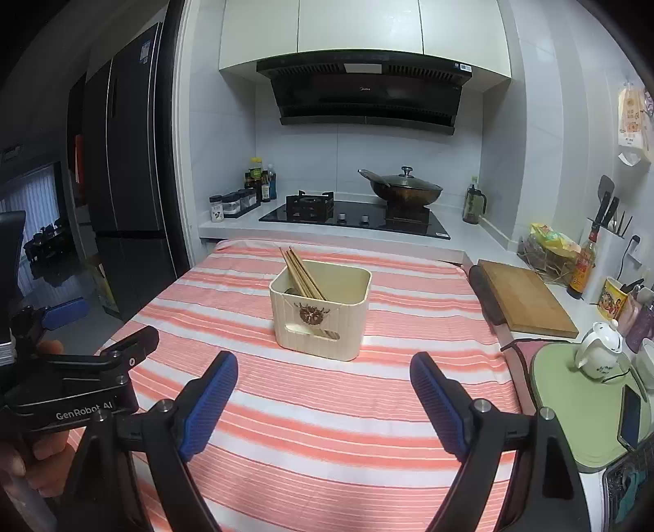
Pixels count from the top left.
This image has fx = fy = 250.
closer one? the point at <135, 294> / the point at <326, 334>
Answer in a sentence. The point at <135, 294> and the point at <326, 334> differ in depth, and the closer of them is the point at <326, 334>.
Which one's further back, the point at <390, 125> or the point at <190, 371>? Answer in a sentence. Between the point at <390, 125> and the point at <190, 371>, the one lying at greater depth is the point at <390, 125>.
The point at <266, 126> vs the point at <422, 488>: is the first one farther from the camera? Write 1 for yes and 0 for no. 1
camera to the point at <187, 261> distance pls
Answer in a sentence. The camera is separated from the point at <187, 261> by 953 millimetres.
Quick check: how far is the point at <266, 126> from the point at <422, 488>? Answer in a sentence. The point at <422, 488> lies at a distance from the point at <266, 126> of about 1570 millimetres.
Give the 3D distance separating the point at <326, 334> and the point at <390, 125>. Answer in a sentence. The distance separating the point at <326, 334> and the point at <390, 125> is roughly 1114 millimetres.
